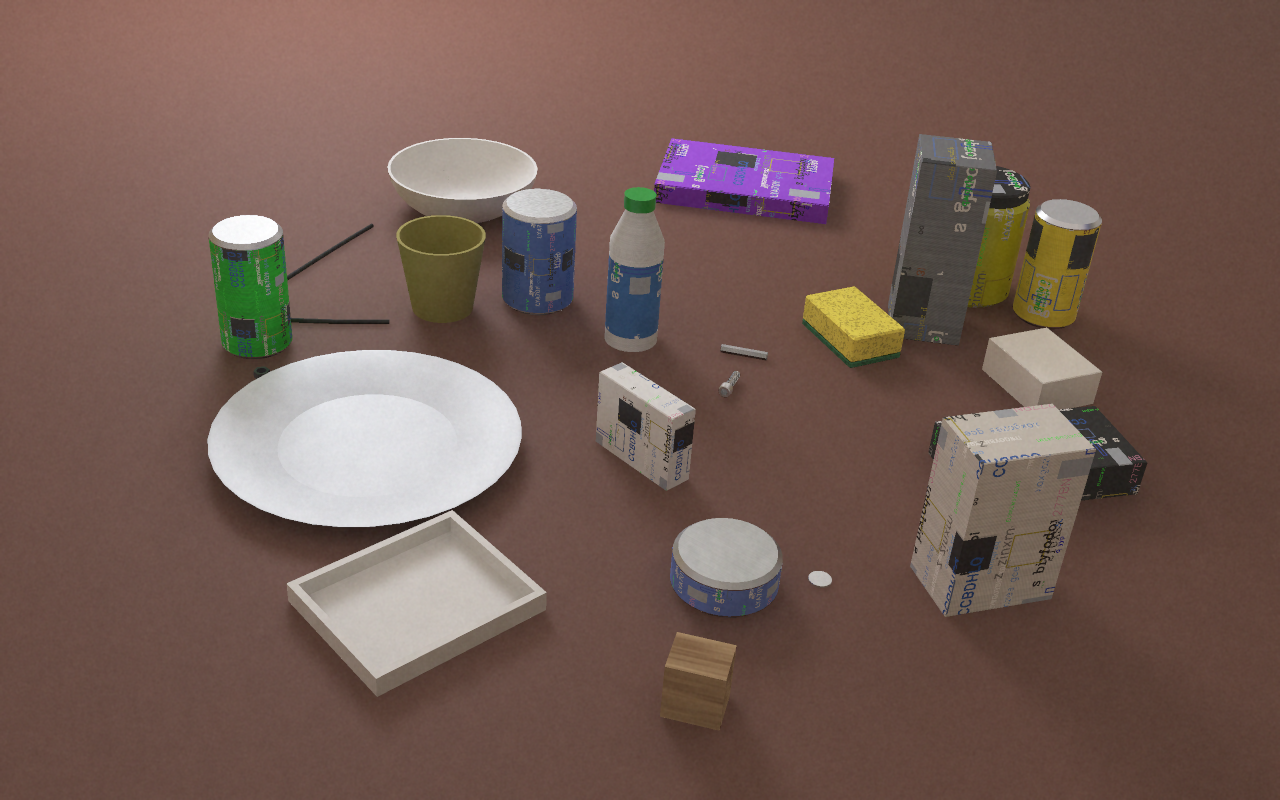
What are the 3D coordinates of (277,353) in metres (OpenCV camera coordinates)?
(-0.344, -0.044, 1.314)

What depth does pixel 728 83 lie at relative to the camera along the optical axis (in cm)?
199.6

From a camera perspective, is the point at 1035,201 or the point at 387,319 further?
the point at 1035,201

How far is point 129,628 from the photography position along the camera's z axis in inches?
39.37

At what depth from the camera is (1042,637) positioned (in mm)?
1052

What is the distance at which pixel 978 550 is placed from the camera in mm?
1033

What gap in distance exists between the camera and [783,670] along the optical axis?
1.00m

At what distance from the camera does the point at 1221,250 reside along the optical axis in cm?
163.5

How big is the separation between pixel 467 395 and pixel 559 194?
25.7 centimetres

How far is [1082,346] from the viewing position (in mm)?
1425

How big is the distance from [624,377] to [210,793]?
1.580 feet

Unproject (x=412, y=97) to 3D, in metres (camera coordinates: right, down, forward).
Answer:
(-0.309, -0.411, 1.878)

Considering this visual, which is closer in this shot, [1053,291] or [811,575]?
[811,575]

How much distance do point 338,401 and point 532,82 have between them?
33.11 inches

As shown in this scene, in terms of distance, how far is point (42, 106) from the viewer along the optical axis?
177.5 centimetres

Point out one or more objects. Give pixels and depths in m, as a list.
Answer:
- bowl [461, 176]: 1.643 m
- coin [820, 579]: 1.089 m

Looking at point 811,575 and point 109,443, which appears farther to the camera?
point 109,443

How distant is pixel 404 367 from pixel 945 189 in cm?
54.0
